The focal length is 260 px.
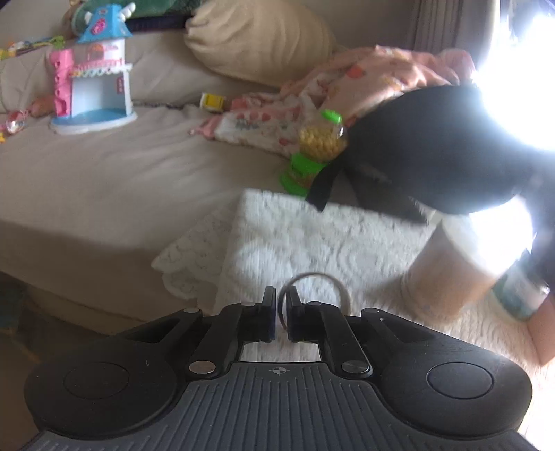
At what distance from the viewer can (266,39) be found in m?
0.60

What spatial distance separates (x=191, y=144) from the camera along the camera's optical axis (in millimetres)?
488

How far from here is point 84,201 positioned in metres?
0.32

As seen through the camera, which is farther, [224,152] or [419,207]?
[224,152]

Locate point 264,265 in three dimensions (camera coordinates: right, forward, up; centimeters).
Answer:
(-1.1, 20.6, -2.9)

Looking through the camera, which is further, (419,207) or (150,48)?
(150,48)

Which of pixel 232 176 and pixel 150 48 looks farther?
pixel 150 48

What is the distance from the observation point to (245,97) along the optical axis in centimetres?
69.1

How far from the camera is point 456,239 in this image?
0.16m

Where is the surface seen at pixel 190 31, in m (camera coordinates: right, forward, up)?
(-0.246, 0.537, 0.553)

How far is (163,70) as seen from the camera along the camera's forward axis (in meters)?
0.65

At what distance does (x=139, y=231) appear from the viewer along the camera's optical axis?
1.037ft

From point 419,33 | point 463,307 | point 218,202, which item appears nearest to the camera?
point 463,307

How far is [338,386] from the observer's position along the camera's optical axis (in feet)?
0.17

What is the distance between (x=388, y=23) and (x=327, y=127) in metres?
0.83

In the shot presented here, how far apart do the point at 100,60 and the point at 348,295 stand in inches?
27.95

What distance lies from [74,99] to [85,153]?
11.19 inches

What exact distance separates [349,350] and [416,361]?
0.02 meters

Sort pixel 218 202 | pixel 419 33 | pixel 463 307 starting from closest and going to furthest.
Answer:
pixel 463 307, pixel 218 202, pixel 419 33

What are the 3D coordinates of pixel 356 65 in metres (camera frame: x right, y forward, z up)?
(0.166, 0.459, 0.351)

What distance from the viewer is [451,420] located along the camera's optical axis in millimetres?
34

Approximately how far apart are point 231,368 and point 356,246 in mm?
212

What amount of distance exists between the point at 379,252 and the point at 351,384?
217mm
